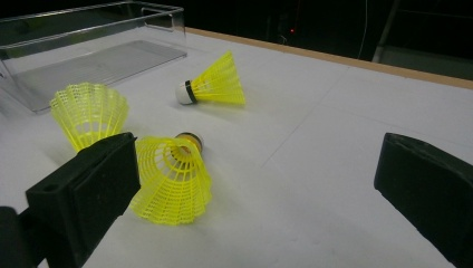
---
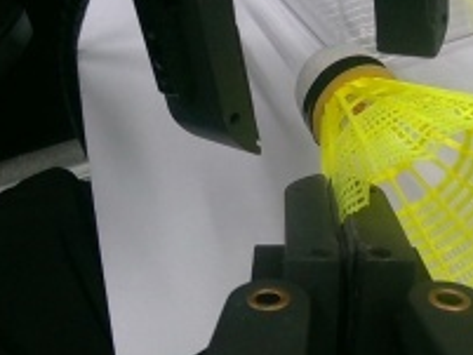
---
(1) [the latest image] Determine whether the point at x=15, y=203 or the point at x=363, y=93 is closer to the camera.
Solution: The closer one is the point at x=363, y=93.
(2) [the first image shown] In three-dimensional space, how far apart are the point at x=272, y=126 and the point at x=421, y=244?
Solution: Estimated: 0.152 meters.
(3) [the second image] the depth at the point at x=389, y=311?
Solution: I'd estimate 0.074 meters.
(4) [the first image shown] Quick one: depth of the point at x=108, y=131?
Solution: I'd say 0.210 meters.
